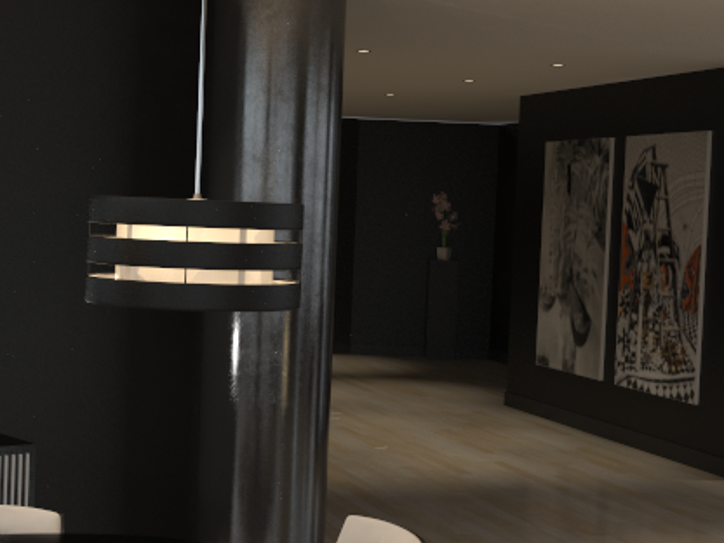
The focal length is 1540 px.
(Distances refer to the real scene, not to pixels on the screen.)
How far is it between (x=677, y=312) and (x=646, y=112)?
1.57m

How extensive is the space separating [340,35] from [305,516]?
1995 mm

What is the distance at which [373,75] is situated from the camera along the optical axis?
1213cm

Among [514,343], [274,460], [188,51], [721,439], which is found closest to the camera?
[274,460]

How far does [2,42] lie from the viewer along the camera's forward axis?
6098 millimetres

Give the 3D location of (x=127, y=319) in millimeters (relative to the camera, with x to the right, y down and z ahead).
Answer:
(-999, 204, 6546)

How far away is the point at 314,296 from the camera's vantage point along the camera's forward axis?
6.32 m

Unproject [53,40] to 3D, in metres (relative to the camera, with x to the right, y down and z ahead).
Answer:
(-1.26, -0.94, 6.24)

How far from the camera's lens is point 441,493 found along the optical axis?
30.1ft

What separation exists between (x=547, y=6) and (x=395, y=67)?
3.64m

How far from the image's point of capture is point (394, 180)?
1778 centimetres

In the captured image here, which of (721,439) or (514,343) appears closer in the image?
(721,439)

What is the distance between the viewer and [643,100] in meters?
11.4

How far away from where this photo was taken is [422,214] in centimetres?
1780

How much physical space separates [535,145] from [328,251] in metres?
7.06

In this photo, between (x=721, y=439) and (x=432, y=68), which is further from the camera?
(x=432, y=68)

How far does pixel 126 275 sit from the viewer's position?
3718 mm

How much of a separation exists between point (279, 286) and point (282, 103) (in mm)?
2618

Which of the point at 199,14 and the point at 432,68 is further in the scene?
the point at 432,68

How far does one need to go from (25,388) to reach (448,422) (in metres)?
6.49

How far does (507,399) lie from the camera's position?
13541mm

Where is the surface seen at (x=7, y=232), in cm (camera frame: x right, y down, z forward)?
(-142, -16, 616)

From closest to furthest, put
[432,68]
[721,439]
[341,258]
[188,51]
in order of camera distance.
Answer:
[188,51] → [721,439] → [432,68] → [341,258]
